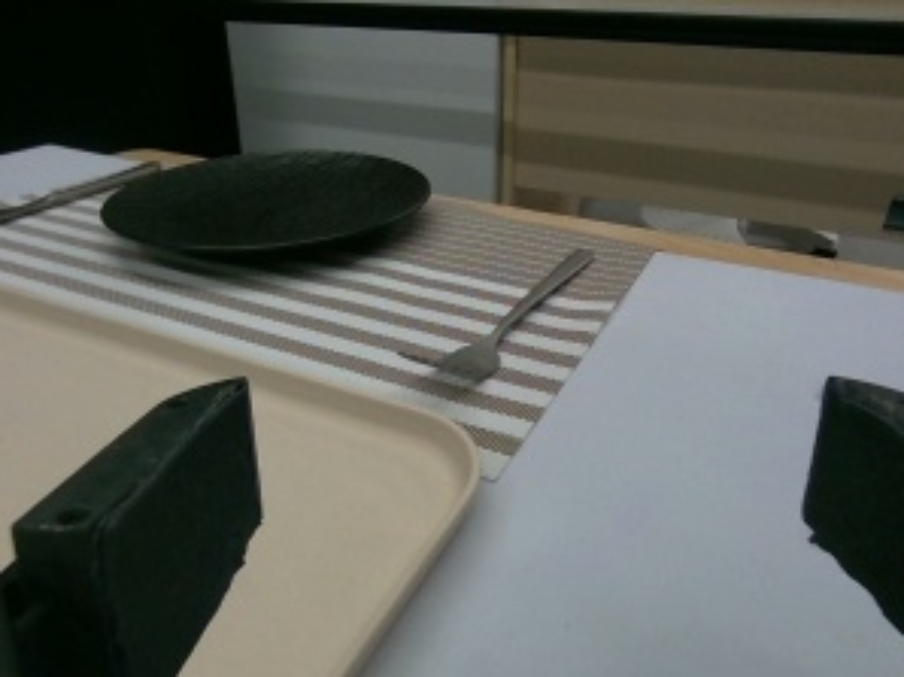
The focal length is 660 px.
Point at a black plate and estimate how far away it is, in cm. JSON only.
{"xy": [247, 204], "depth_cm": 45.1}
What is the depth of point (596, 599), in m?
0.187
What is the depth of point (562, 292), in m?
0.359
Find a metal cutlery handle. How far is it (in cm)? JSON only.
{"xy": [577, 262], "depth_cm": 38.9}
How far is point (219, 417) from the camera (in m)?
0.086
